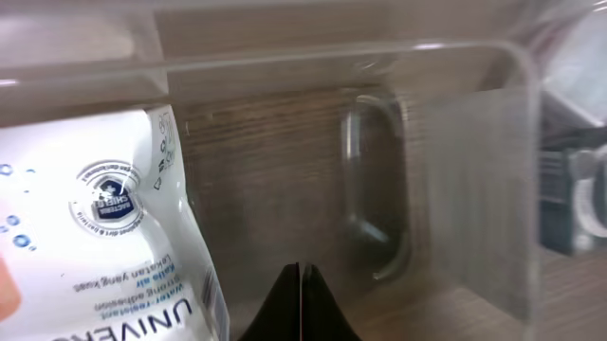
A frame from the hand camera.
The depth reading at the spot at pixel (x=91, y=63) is 12.6 cm.
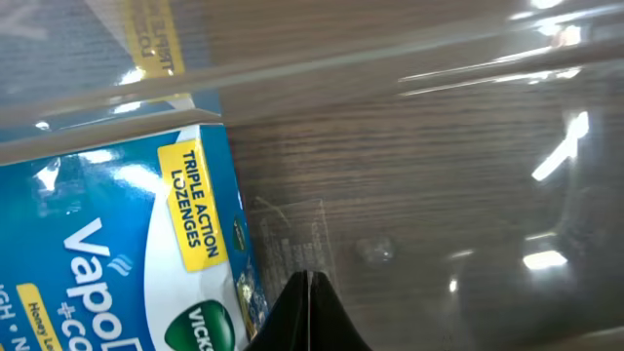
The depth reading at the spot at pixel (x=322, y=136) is 11.7 cm.
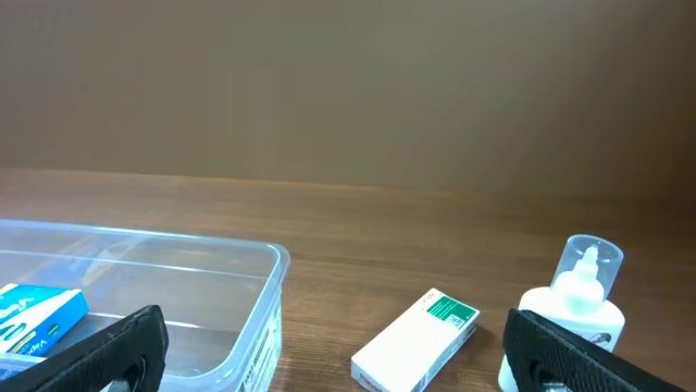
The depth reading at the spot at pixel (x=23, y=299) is 31.1 cm.
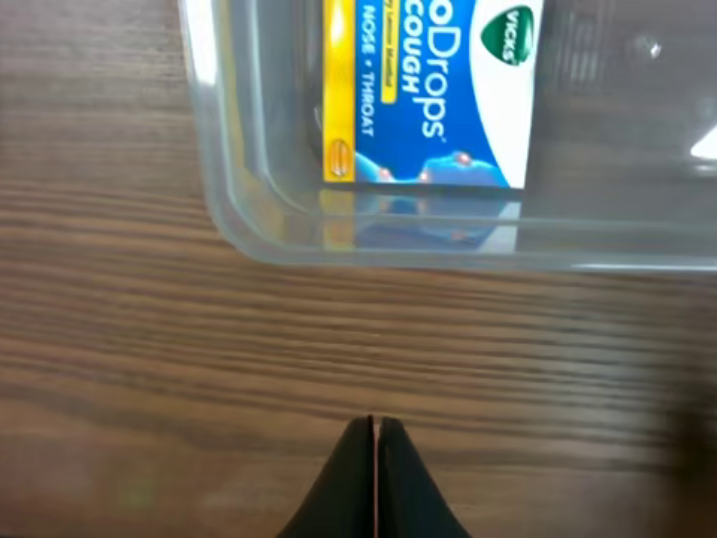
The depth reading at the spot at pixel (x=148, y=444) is 28.4 cm.
